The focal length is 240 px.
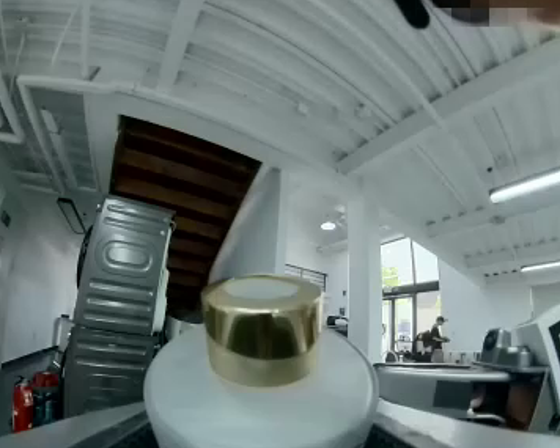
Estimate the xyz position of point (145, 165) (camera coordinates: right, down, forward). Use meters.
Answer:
(-1.155, -0.564, 1.948)

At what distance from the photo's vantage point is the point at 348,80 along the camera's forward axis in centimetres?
163.3

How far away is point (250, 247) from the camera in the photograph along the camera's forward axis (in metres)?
2.217

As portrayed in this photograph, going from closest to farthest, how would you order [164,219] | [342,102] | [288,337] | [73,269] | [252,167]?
1. [288,337]
2. [164,219]
3. [342,102]
4. [252,167]
5. [73,269]

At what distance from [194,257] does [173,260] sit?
25.9 centimetres

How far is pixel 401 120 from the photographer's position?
1867mm

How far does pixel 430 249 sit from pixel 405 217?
1001 millimetres

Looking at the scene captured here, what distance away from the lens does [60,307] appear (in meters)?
3.228

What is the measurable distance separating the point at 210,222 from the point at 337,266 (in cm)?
419.0

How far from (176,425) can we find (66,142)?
9.960 ft

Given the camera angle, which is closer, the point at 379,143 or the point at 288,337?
the point at 288,337

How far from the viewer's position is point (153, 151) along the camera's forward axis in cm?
197.1

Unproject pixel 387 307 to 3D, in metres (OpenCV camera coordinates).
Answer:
(3.325, 2.368, 6.649)

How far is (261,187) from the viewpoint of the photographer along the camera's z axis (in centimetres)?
238.7

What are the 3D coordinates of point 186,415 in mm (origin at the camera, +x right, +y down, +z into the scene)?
(-25, 51, 47)

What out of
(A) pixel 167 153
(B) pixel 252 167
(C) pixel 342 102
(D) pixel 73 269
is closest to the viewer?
(C) pixel 342 102

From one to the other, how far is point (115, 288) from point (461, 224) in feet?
12.557

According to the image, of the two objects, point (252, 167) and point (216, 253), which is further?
point (216, 253)

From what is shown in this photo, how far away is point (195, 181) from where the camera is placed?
2.164 metres

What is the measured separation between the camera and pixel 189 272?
2836mm

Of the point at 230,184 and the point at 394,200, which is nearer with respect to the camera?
the point at 230,184

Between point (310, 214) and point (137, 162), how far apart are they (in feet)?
10.562

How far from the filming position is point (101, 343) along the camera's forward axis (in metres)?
0.993
